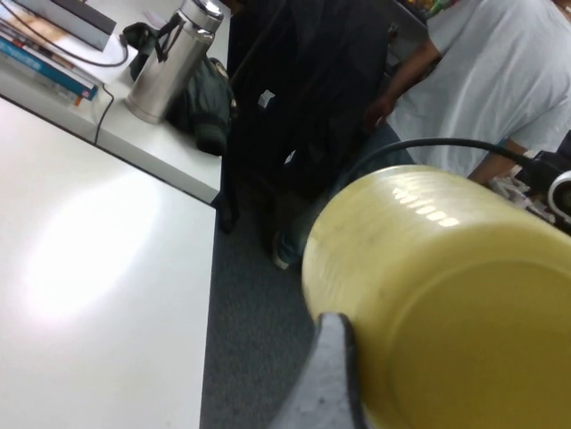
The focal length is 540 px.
depth to the spot at x=546, y=85 ... 52.7 inches
depth to the spot at x=425, y=349 ... 4.0 inches
depth to the spot at x=270, y=209 ... 92.6 inches
depth to the spot at x=28, y=315 ... 22.4 inches
depth to the spot at x=159, y=155 ... 37.7 inches
depth to the spot at x=28, y=200 ... 27.2 inches
the spot at x=111, y=185 distance from lens ... 32.4 inches
